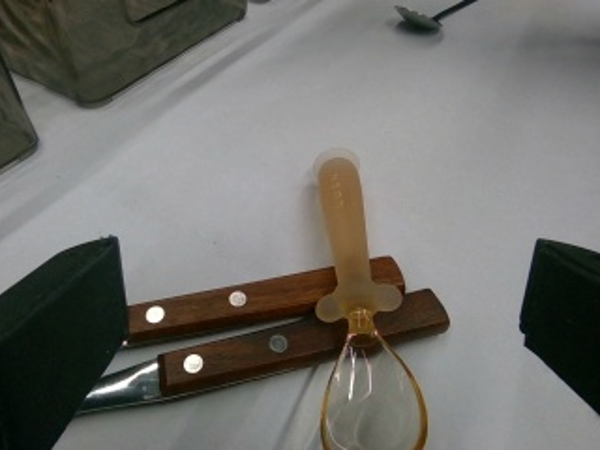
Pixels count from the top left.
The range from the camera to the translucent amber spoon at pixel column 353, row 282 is 13.6 cm.
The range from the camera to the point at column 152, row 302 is 13.4 cm.
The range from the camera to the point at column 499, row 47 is 30.9 cm.
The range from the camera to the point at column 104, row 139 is 19.5 cm.
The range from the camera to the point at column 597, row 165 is 22.8 cm.
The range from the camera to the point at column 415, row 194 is 19.6 cm.
